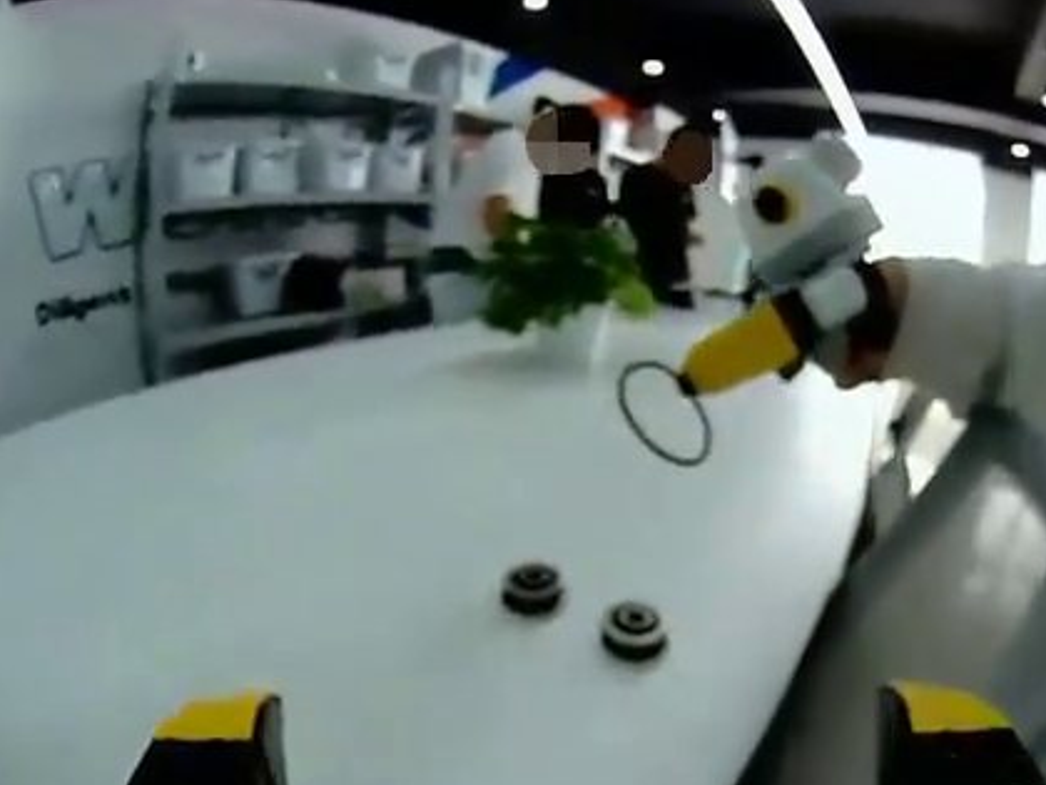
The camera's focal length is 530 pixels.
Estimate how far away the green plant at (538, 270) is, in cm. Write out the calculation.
Physical size ≈ 27.9 cm
Endpoints: (485, 278), (633, 257)
Size in pixels = √((633 − 485)² + (278 − 257)²) = 149 px
Depth = focal length × physical size ÷ size in pixels = 530 × 27.9 ÷ 149 = 99.2 cm
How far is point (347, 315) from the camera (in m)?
2.423
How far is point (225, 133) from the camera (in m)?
1.809
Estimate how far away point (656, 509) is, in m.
0.495
